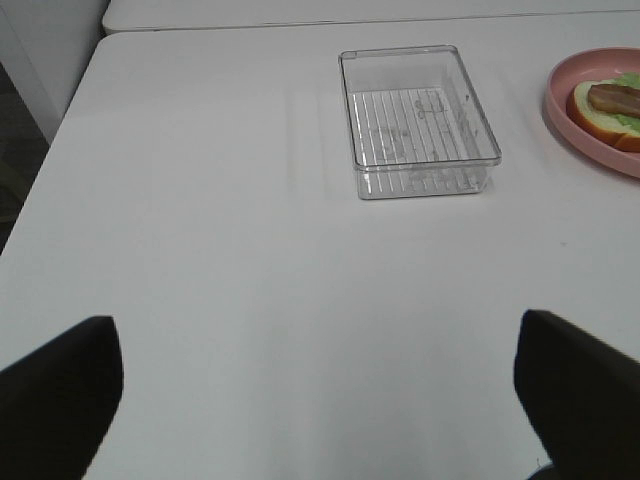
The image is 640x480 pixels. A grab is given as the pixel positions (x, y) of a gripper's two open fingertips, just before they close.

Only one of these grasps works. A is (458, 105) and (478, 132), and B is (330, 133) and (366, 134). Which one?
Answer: B

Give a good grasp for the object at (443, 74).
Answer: [[336, 133], [360, 132]]

